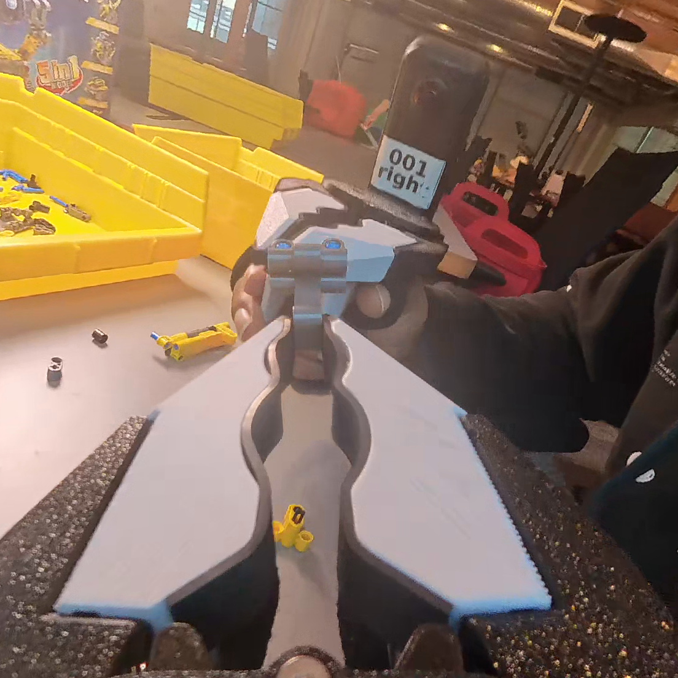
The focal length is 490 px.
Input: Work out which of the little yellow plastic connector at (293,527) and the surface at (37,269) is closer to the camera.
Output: the little yellow plastic connector at (293,527)
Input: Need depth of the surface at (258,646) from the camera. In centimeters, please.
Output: 19.5 cm
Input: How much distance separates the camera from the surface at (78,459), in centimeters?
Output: 24.9 cm
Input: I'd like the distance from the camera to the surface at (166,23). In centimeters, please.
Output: 104.3 cm
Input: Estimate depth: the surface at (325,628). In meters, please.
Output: 0.214 m
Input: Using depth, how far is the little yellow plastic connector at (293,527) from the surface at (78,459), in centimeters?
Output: 11.8 cm
